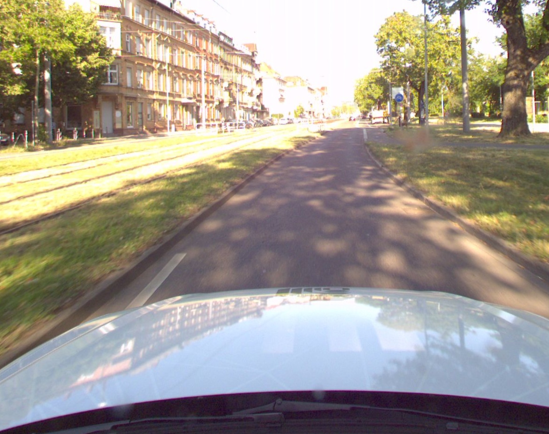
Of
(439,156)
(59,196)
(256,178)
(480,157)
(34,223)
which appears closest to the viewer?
(34,223)

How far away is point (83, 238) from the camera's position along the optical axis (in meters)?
5.34

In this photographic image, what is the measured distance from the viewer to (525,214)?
6.19 m

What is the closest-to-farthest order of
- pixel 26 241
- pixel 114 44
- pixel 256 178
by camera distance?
1. pixel 26 241
2. pixel 256 178
3. pixel 114 44

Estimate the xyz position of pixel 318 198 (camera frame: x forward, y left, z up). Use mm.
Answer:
(8702, -853, 355)

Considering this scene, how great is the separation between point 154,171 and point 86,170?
7.53 ft

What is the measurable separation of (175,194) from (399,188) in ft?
15.6

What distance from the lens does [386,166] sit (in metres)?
12.9

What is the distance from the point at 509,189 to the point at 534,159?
13.0 feet

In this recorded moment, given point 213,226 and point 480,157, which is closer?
point 213,226

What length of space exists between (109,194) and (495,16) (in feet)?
53.7

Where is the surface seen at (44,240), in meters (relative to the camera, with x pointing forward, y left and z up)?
(5.32, 2.51, -0.21)

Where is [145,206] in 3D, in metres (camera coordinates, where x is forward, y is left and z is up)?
(7.00, 1.90, 0.19)

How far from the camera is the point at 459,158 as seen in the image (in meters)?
12.9

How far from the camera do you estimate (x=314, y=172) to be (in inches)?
503

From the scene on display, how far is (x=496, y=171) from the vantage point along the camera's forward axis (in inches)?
405

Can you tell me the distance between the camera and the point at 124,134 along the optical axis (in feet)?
157

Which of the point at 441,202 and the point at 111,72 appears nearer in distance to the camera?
the point at 441,202

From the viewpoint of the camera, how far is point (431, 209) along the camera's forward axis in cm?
764

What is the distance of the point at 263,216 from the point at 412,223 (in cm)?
228

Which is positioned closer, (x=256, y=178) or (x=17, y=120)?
(x=256, y=178)

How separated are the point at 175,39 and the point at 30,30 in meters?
34.8

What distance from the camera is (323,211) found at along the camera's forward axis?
7633mm
